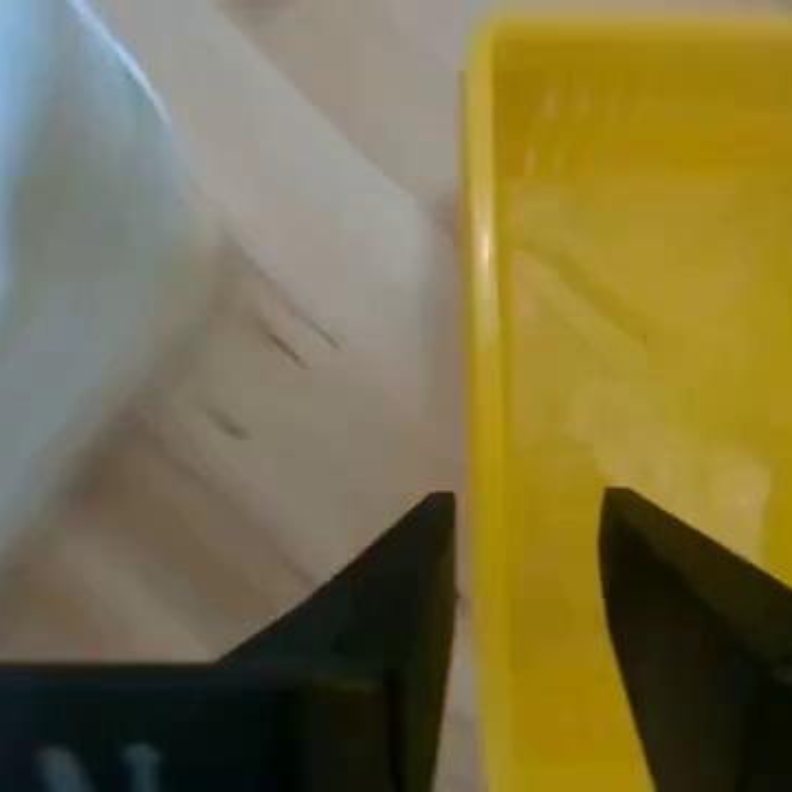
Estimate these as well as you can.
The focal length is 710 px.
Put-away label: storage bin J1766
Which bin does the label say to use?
Bin J1766
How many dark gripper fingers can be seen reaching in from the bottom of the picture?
Two dark gripper fingers are visible.
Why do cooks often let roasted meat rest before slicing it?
Resting helps the meat hold on to more of its juices when it is cut.
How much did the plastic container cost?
I can't tell its price from a photo.
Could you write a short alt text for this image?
A dark gripper reaches over the edge of a bright plastic tray on a pale wooden surface, with a blurry whitish object at the left.
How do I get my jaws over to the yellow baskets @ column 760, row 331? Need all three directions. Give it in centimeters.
right: 7.7 centimetres / up: 0.3 centimetres / forward: 10.1 centimetres
